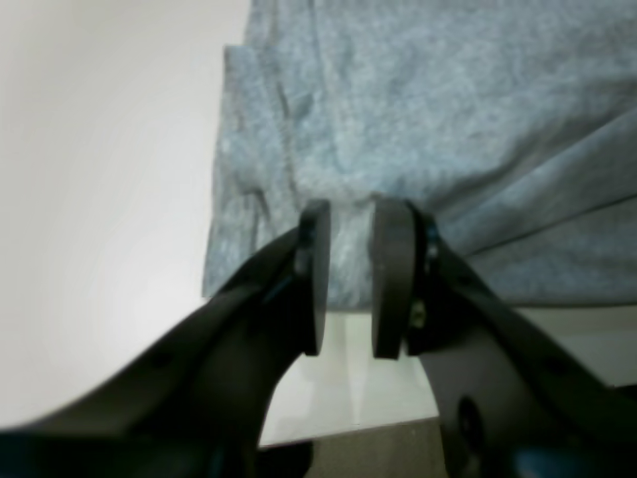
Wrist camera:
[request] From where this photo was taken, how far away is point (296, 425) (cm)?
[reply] 17.7
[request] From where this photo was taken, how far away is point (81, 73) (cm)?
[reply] 20.3
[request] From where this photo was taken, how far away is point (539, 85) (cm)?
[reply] 15.8
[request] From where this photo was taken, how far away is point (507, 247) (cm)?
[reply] 14.9
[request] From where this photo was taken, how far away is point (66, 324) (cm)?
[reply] 19.8
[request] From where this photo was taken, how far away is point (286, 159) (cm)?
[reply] 17.4
